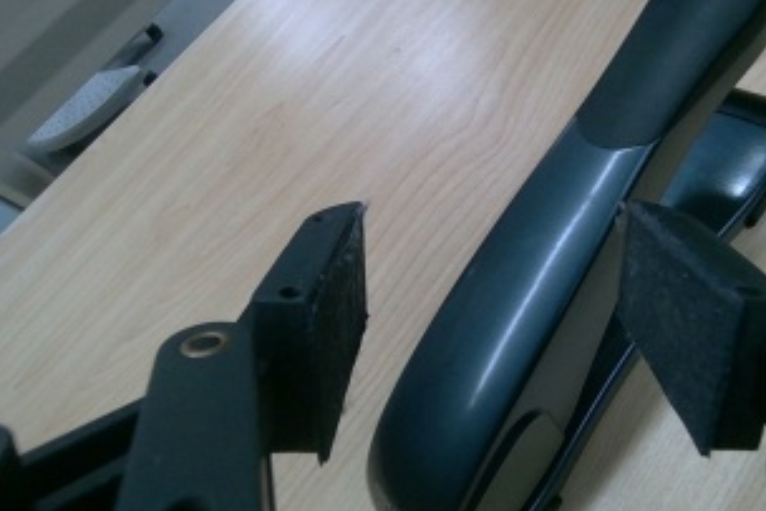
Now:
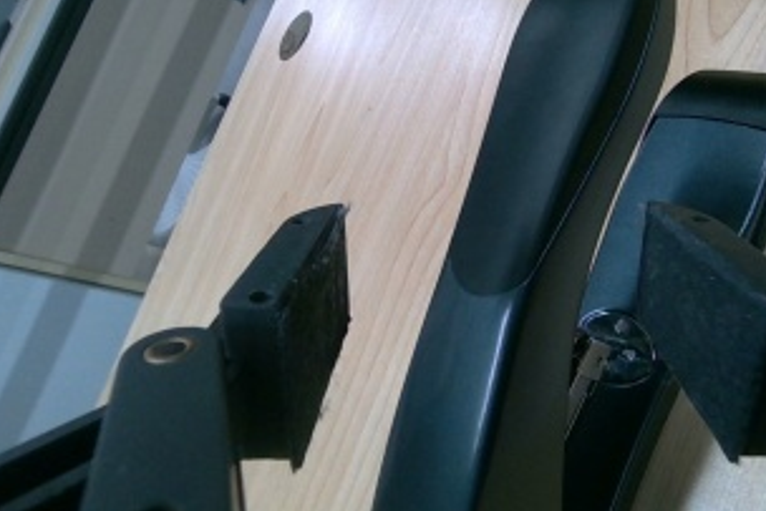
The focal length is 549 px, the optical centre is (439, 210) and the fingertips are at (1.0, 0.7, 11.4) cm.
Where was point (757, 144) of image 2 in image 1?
out of view
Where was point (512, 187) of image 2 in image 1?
[652, 71]
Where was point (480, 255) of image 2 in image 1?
[609, 119]
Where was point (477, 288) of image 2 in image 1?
[605, 142]
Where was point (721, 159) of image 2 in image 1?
[741, 148]
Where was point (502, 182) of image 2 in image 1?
[643, 66]
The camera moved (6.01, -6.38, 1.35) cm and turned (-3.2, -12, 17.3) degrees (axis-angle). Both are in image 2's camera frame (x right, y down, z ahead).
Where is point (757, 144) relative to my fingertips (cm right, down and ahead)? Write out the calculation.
Match in image 1: out of view, so can't triangulate
Depth ≈ 17.4 cm
Right of the camera = (x - centre x) × depth / focal length = (757 - 439) × 17.4 / 549 = 10.1 cm
Down from the camera = (y - centre y) × depth / focal length = (144 - 210) × 17.4 / 549 = -2.1 cm
From the fingertips = (right, down, depth) - fingertips = (10.1, -2.1, 17.4) - (1.0, 0.7, 11.4) = (9.1, -2.8, 6.0) cm
Between the fingers? no
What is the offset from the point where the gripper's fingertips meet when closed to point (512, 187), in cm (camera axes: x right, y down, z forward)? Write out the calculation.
Match in image 1: (652, 71)
Lens distortion: small
With the camera's turn undone = (652, 71) rotated by (3.2, 12, -17.3) degrees = (737, -62)
Shift in y = -62 - 187 = -249 px
Pixels from centre = -62 - 210 = -272 px
Depth = (focal length × move down - pixels from centre × move ahead) / shift = (549 × (-6.38) - (-272) × 1.35) / (-249) = (-3502.62 - (-367.2)) / (-249) = -3135.42 / (-249) = 12.6 cm
Right of the camera = (x - centre x) × depth / focal length = (512 - 439) × 12.6 / 549 = 1.7 cm
Down from the camera = (y - centre y) × depth / focal length = (187 - 210) × 12.6 / 549 = -0.5 cm
From the fingertips = (right, down, depth) - fingertips = (1.7, -0.5, 12.6) - (1.0, 0.7, 11.4) = (0.7, -1.2, 1.2) cm
Between the fingers? no
